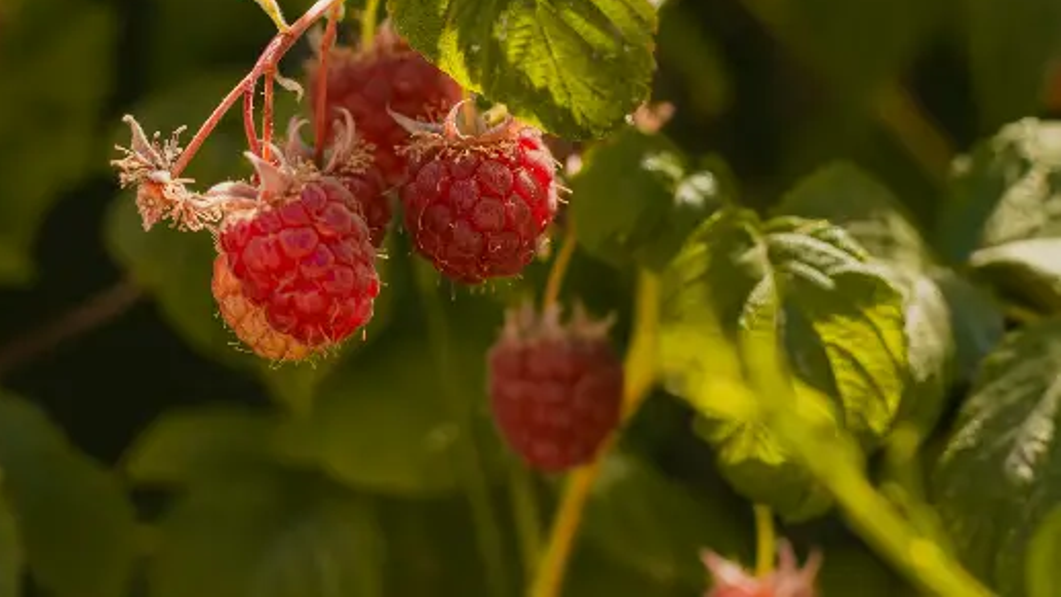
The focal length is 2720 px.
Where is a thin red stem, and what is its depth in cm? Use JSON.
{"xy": [282, 50], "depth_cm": 28.3}
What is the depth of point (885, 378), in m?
0.303
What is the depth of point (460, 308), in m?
0.399
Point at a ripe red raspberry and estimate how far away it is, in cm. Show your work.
Position in the image: (302, 255)
Opposite edges: (263, 161), (339, 341)
Apparent size = √((339 − 263)² + (341 − 161)²) = 195 px
Physical size ≈ 2.1 cm
Depth = focal length × physical size / apparent size = 2720 × 2.1 / 195 = 29.3 cm
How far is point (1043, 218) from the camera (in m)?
0.350
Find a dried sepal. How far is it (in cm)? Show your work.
Position in the image: (163, 183)
Opposite edges: (124, 117), (200, 228)
Apparent size = √((200 − 124)² + (228 − 117)²) = 135 px
Physical size ≈ 1.4 cm
Depth = focal length × physical size / apparent size = 2720 × 1.4 / 135 = 28.2 cm
